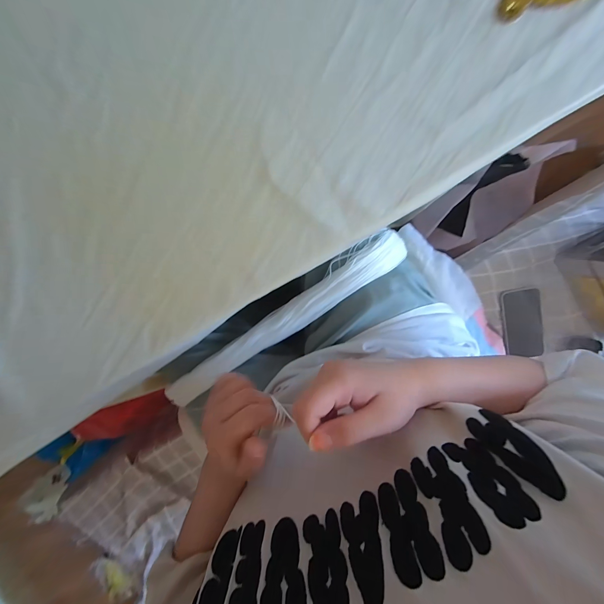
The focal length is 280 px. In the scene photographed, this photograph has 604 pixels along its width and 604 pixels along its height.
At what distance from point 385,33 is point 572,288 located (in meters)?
0.609

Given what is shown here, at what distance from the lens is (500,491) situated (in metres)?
0.181

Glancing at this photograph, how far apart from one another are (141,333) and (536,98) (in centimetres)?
37.4

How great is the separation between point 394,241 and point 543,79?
262 mm

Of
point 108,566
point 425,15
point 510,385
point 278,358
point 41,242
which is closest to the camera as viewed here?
point 425,15

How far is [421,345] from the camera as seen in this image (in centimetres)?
41.2

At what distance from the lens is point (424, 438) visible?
0.235 metres

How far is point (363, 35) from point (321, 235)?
0.494 ft

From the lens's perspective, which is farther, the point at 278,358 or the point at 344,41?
the point at 278,358

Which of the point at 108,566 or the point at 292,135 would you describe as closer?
the point at 292,135

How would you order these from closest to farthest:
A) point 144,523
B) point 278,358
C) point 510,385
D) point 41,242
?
point 41,242 → point 510,385 → point 278,358 → point 144,523

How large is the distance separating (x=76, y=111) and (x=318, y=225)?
21.9 cm

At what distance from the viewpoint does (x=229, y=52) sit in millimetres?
214

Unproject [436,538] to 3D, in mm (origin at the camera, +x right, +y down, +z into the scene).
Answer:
(90, 159, 185)

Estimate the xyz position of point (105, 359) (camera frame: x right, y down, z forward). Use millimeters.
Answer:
(-178, 52, 250)

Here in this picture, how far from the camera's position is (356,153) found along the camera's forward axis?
0.220 meters

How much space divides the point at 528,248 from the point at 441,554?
0.576 m

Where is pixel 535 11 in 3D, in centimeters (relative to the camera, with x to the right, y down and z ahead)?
(16.9, -21.0, 19.9)

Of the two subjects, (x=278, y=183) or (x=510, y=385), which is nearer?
(x=278, y=183)

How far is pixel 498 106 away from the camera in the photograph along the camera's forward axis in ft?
0.688

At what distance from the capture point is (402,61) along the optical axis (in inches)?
8.18

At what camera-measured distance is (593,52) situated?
203 millimetres

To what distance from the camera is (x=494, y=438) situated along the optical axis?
204mm
